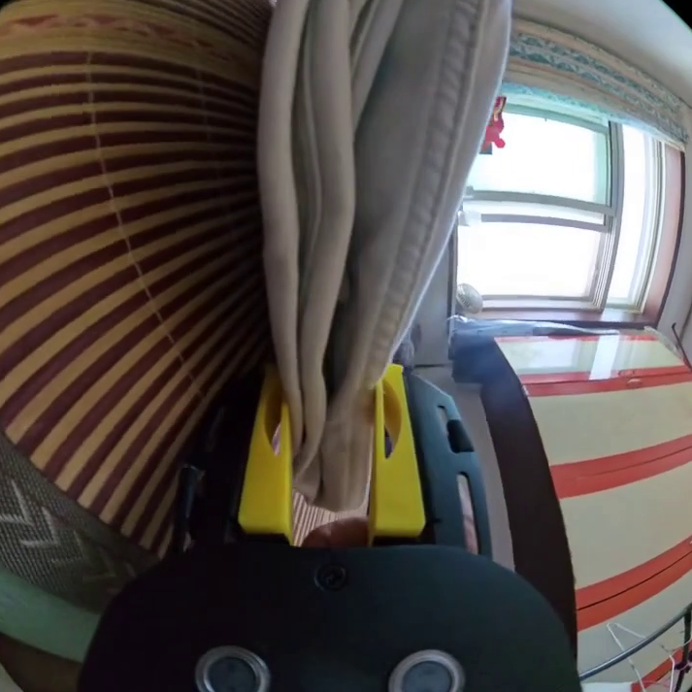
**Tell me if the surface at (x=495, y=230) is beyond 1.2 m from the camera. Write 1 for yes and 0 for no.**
1

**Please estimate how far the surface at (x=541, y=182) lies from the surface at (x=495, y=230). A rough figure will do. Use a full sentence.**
The estimated distance from the surface at (x=495, y=230) to the surface at (x=541, y=182) is 0.7 m.

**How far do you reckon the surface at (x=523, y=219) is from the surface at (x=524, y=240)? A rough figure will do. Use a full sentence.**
In the real scene, the surface at (x=523, y=219) and the surface at (x=524, y=240) are separated by 0.2 m, point to point.

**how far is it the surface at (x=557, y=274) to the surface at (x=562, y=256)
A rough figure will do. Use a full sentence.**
Taking depth into account, the surface at (x=557, y=274) and the surface at (x=562, y=256) are 0.2 m apart.

